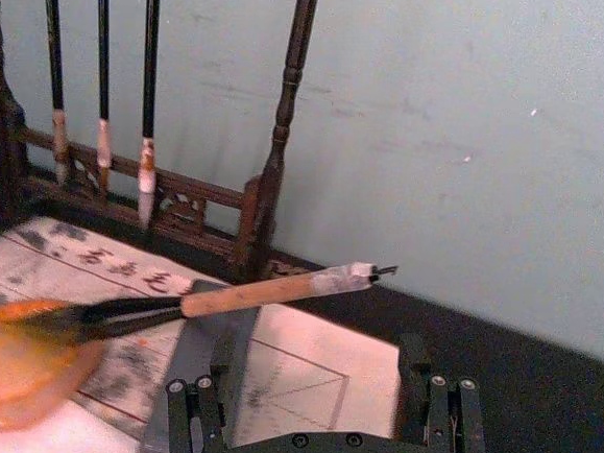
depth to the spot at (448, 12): 32.9 centimetres.
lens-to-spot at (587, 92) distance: 32.4 centimetres.
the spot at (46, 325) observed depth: 26.9 centimetres.
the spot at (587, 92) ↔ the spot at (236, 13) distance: 31.1 centimetres.
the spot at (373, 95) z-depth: 37.4 centimetres.
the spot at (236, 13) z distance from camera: 38.1 centimetres.
